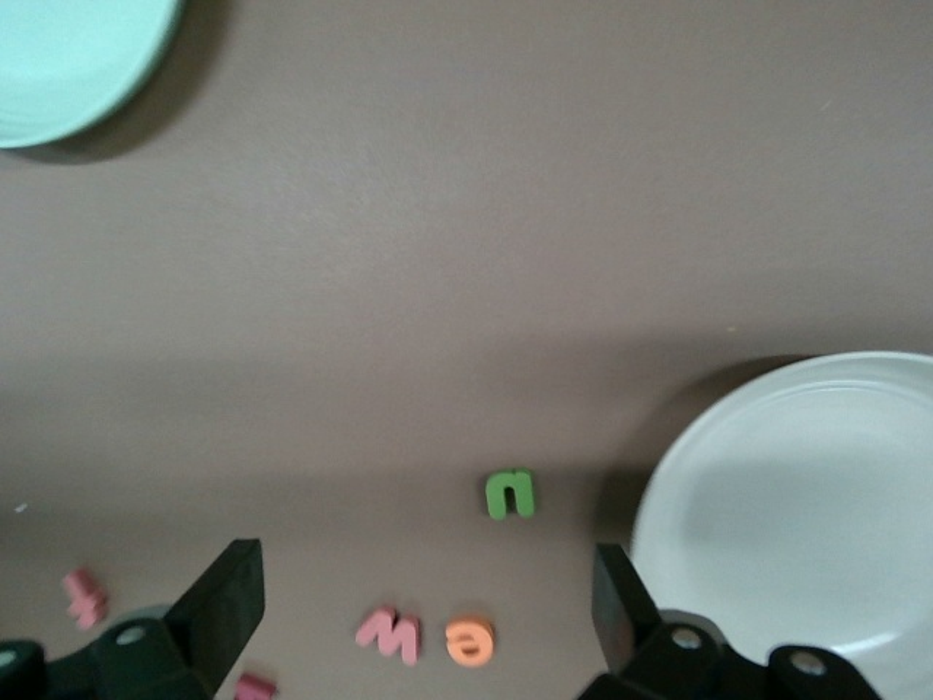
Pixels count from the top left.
<question>What's the image-vertical offset of the blue plate at x=76, y=57 from the gripper's line in the wrist camera, in centimetres?</question>
<answer>19.3 cm up</answer>
<question>Estimate how far the blue plate at x=76, y=57 sits to the left or right of the gripper tips. (in centimetres)</question>
<answer>18.6 cm to the left</answer>
<question>What forward advance puts the fingertips level with the blue plate at x=76, y=57, in centimetres?</question>
<answer>14.2 cm</answer>
